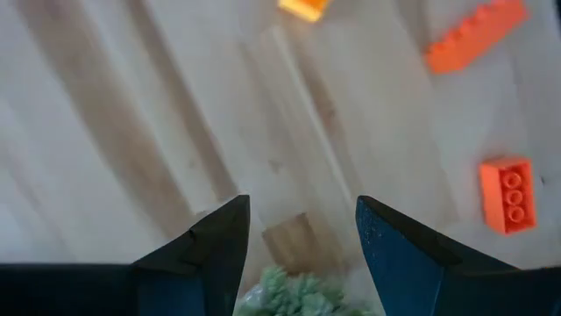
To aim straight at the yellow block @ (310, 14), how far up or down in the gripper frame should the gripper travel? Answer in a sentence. In the gripper frame, the vertical correction needed to align with the yellow block @ (310, 14) is 8.7 centimeters up.
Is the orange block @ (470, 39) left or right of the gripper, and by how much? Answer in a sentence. The left/right displacement of the orange block @ (470, 39) relative to the tool tip is 13.6 centimeters to the right.
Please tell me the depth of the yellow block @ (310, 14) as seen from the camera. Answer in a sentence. The z-distance from the camera to the yellow block @ (310, 14) is 21.6 centimeters.
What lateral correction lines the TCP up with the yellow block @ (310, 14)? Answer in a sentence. Relative to the jaws, the side-to-side position of the yellow block @ (310, 14) is 1.1 centimeters to the right.
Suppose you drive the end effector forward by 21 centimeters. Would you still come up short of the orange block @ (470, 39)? no
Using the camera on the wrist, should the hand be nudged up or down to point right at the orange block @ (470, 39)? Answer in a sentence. In the gripper's camera frame, the direction toward the orange block @ (470, 39) is up.
